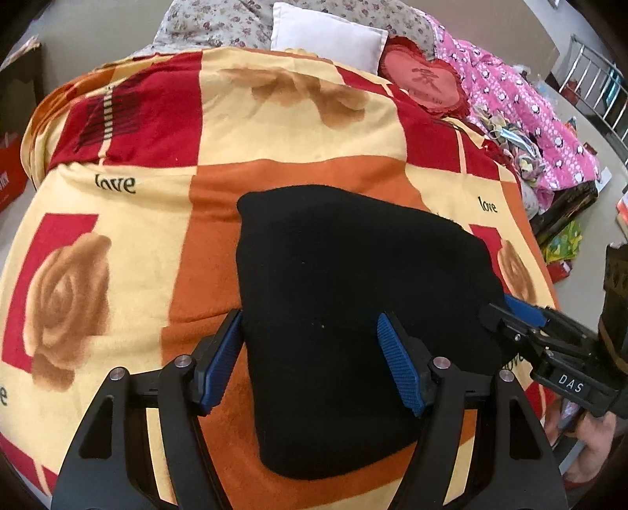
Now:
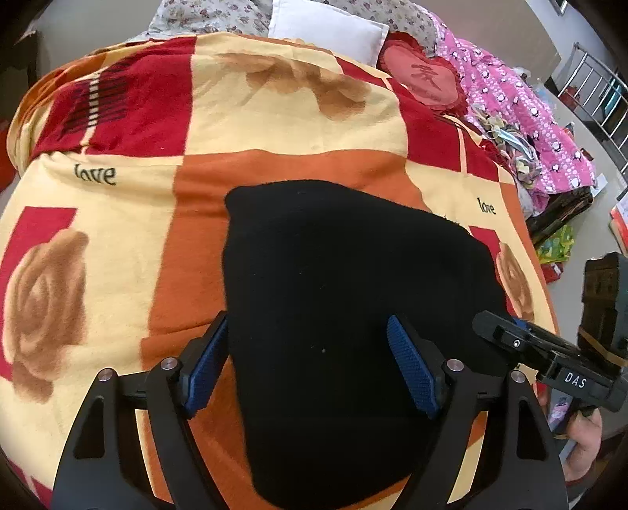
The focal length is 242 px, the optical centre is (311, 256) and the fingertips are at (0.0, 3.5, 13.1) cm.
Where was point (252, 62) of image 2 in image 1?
[257, 77]
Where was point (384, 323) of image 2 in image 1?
[376, 320]
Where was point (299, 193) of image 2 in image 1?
[303, 197]
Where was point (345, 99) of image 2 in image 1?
[345, 108]
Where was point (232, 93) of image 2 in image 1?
[239, 107]
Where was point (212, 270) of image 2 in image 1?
[227, 268]
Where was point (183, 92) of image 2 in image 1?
[194, 107]
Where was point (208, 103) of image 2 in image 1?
[217, 116]
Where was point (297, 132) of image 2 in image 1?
[301, 142]
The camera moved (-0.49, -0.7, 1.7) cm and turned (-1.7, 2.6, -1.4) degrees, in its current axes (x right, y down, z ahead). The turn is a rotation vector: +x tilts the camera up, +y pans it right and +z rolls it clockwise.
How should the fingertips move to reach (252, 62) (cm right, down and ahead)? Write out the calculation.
Match in image 1: (257, 77)
Lens distortion: too large to triangulate
Depth ≈ 19.2 cm
Right of the camera ≈ -6.2 cm
Down from the camera ≈ -20.8 cm
From the fingertips = (right, down, depth) − fingertips = (-6.2, -20.8, 19.2) − (0.0, 3.5, 13.1) = (-6.2, -24.3, 6.1) cm
Between the fingers? no
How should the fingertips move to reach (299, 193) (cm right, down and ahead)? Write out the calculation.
Match in image 1: (303, 197)
Lens distortion: small
Without the rotation = (303, 197) rotated by (1.7, -2.6, 1.4) degrees = (293, 189)
Shift in x = 293 − 299 = -6 px, too small to triangulate
Depth ≈ 11.9 cm
Right of the camera = (x − centre x) × depth / focal length = (299 − 311) × 11.9 / 242 = -0.6 cm
Down from the camera = (y − centre y) × depth / focal length = (193 − 256) × 11.9 / 242 = -3.1 cm
From the fingertips = (right, down, depth) − fingertips = (-0.6, -3.1, 11.9) − (0.0, 3.5, 13.1) = (-0.6, -6.6, -1.2) cm
Between the fingers? no
